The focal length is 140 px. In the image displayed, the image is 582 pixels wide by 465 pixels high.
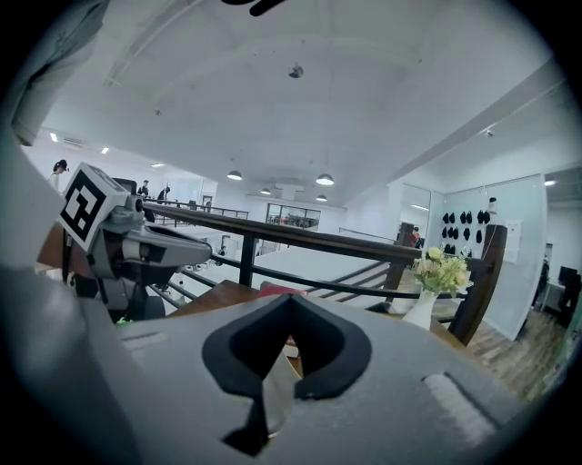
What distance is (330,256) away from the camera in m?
2.006

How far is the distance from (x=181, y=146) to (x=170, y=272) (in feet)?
17.549

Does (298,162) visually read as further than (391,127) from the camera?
Yes

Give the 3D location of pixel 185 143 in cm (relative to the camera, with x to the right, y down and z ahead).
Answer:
(-332.8, -268.8, 331.0)

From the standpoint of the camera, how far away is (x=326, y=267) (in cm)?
200.1

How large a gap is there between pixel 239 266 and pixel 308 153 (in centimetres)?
416.8

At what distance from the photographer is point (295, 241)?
0.589 metres

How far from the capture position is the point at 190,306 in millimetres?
355

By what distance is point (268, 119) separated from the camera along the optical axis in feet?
9.073

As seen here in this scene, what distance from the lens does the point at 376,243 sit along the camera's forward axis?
1.727ft

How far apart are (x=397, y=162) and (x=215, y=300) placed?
2780 millimetres

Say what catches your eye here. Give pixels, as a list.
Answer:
- case (275, 386)

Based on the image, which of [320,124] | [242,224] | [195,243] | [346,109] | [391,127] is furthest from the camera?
[320,124]

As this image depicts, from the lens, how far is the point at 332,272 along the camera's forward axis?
197.7 centimetres

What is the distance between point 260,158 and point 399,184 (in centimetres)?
416.6

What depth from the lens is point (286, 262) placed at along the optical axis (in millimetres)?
2069

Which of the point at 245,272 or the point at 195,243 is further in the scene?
the point at 245,272

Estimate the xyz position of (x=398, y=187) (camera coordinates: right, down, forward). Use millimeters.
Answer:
(2363, -896, 2484)
